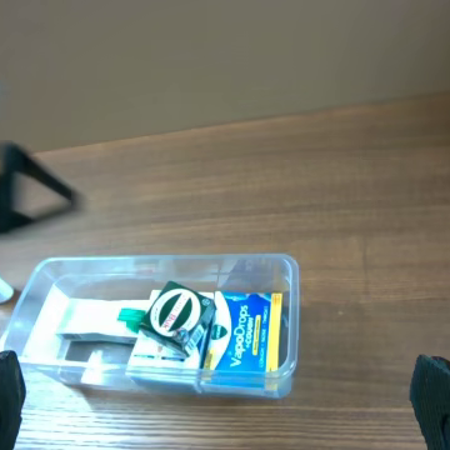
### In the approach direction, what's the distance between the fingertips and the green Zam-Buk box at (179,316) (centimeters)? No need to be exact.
Estimated 28 cm.

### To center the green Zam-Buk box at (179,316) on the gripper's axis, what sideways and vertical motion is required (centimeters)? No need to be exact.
Move 5 cm left and 20 cm down.

